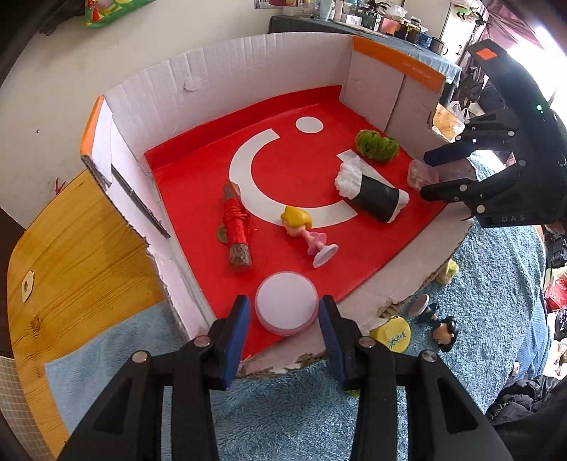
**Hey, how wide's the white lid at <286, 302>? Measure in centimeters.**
3.8 centimeters

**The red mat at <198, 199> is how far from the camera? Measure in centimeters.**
17.8 centimeters

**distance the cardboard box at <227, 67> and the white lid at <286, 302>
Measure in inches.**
8.2 inches

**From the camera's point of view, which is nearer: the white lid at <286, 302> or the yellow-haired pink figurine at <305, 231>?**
The white lid

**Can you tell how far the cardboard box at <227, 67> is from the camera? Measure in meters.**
0.147 meters

